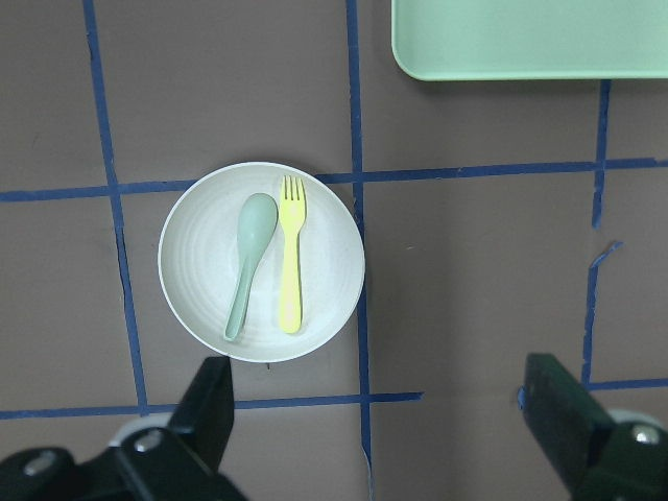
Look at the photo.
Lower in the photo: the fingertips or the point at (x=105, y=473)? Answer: the point at (x=105, y=473)
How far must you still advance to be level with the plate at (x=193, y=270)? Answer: 325 millimeters
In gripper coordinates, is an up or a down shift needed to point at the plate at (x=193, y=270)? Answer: down
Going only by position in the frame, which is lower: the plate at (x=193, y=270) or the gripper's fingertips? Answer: the gripper's fingertips
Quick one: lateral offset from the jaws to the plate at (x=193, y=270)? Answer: left: 169 millimeters
